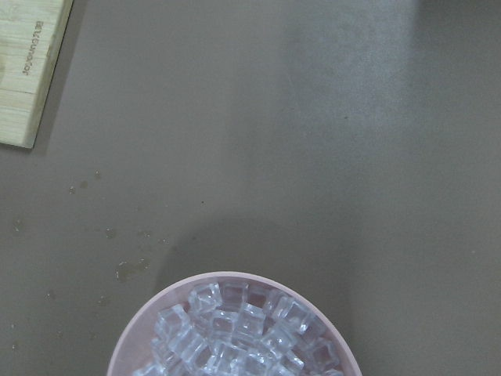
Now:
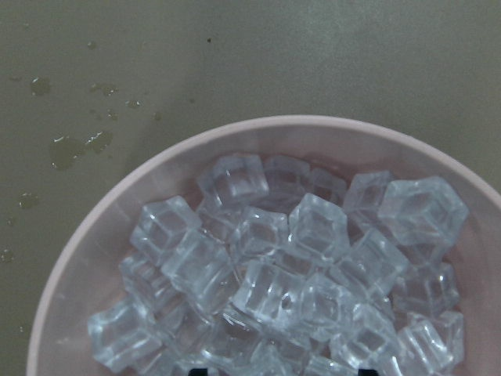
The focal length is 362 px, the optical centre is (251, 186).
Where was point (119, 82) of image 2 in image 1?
[153, 229]
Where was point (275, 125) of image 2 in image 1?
[213, 276]
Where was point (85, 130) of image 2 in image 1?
[135, 257]
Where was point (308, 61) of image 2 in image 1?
[259, 211]
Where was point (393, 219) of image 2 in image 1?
[285, 317]
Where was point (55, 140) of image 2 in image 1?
[119, 264]
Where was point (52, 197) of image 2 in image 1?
[116, 298]
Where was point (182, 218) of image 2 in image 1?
[180, 317]
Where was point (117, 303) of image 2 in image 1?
[148, 364]
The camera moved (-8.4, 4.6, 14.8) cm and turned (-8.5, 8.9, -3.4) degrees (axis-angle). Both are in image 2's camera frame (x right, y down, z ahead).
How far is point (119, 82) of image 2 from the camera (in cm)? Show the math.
In image 1: (153, 229)
Lens distortion: small
With the camera's turn undone = (153, 229) rotated by (8.5, -8.9, 3.4) degrees = (89, 168)
Shift in y = 168 - 82 = 86 px
Pixels from centre = 168 - 186 = -18 px
Depth = (focal length * move down - pixels from centre * move ahead) / shift = (362 * 4.6 - (-18) * 14.8) / 86 = (1665.2 - (-266.4)) / 86 = 1931.6 / 86 = 22.5 cm
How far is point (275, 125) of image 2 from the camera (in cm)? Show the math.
In image 1: (213, 276)
Lens distortion: small
With the camera's turn undone = (213, 276) rotated by (8.5, -8.9, 3.4) degrees = (153, 218)
Shift in x = 153 - 275 = -122 px
Pixels from centre = 153 - 251 = -98 px
Depth = (focal length * move right - pixels from centre * move ahead) / shift = (362 * (-8.4) - (-98) * 14.8) / (-122) = (-3040.8 - (-1450.4)) / (-122) = -1590.4 / (-122) = 13.0 cm
